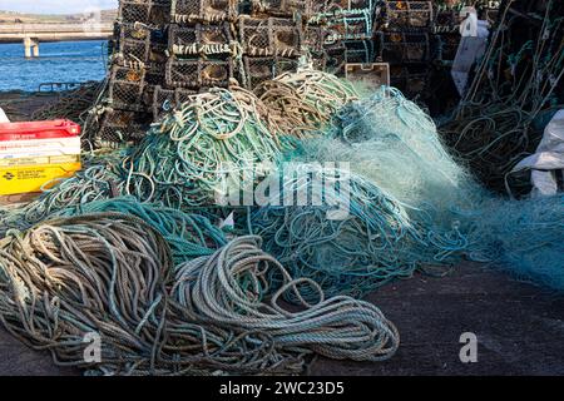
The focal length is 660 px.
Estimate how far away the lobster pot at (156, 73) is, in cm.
716.0
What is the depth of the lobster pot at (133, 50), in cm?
717.8
